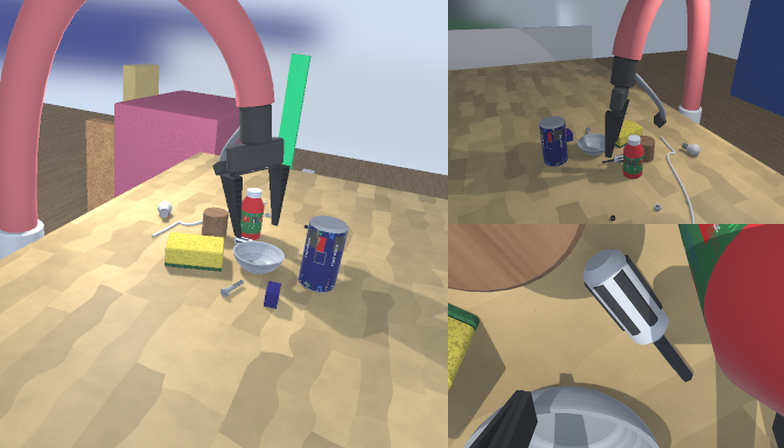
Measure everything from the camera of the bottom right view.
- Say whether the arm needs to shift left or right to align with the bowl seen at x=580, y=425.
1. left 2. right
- 1
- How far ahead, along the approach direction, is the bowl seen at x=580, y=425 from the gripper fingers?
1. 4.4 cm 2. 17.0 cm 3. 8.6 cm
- 1
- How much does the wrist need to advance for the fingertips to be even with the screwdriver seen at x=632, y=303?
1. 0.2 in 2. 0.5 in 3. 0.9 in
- 3
